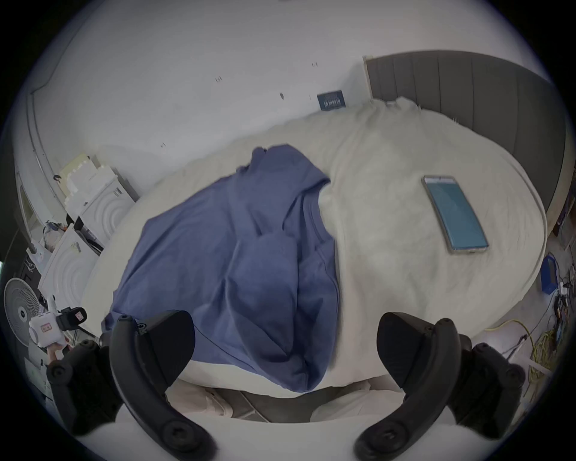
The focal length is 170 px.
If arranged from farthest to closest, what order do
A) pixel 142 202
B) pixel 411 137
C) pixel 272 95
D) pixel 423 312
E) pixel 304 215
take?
pixel 142 202, pixel 272 95, pixel 411 137, pixel 304 215, pixel 423 312

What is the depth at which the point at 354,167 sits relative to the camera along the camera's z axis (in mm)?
347

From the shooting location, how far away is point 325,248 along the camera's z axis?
0.23m

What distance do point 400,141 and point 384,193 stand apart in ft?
0.78

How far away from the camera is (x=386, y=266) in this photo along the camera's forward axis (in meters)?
0.19

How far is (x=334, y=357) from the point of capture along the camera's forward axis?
5.70 inches

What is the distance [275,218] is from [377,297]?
0.667 feet

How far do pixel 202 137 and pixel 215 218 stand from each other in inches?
39.00

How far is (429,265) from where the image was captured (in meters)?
0.17

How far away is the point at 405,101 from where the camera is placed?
0.46 m

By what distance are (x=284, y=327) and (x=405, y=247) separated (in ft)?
0.60

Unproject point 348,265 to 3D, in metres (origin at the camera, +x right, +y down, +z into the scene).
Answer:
(0.078, 0.044, 0.207)

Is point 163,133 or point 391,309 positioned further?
point 163,133

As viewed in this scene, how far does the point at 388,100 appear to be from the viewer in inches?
22.16

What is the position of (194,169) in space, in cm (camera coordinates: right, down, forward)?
(-57.0, -37.4, 89.6)

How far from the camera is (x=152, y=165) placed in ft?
3.39

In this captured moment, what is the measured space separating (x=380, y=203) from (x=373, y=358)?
0.753 feet

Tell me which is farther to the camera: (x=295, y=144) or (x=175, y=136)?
(x=175, y=136)

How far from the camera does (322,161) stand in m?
0.40

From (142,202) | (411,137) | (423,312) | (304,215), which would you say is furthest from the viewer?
(142,202)

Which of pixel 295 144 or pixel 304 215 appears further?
pixel 295 144

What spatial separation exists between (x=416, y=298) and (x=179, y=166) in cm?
148.6

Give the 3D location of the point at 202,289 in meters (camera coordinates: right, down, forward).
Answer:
(-0.143, 0.099, 0.253)
